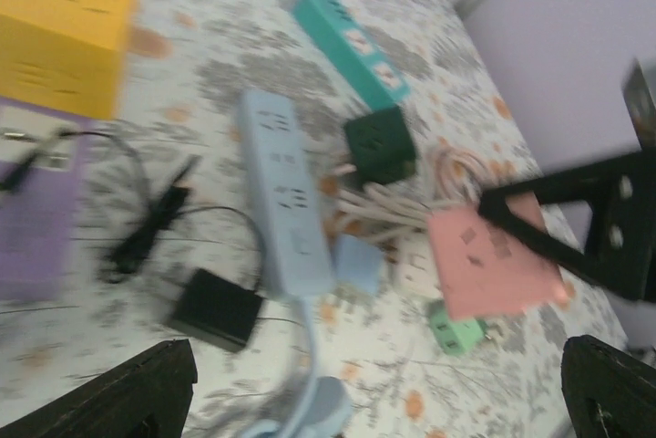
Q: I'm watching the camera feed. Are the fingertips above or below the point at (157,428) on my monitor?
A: above
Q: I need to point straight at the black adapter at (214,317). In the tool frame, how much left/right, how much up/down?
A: left 9.4 centimetres and down 8.0 centimetres
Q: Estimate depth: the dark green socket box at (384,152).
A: 34.2 centimetres
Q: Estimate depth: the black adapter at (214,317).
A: 23.2 centimetres
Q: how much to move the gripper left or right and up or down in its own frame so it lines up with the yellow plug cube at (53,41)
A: left 15.1 centimetres and up 6.9 centimetres
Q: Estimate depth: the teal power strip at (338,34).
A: 43.0 centimetres
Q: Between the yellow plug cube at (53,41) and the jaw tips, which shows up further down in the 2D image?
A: the jaw tips
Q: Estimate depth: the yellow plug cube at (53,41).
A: 18.2 centimetres
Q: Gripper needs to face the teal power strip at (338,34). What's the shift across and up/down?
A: left 4.0 centimetres and up 7.2 centimetres
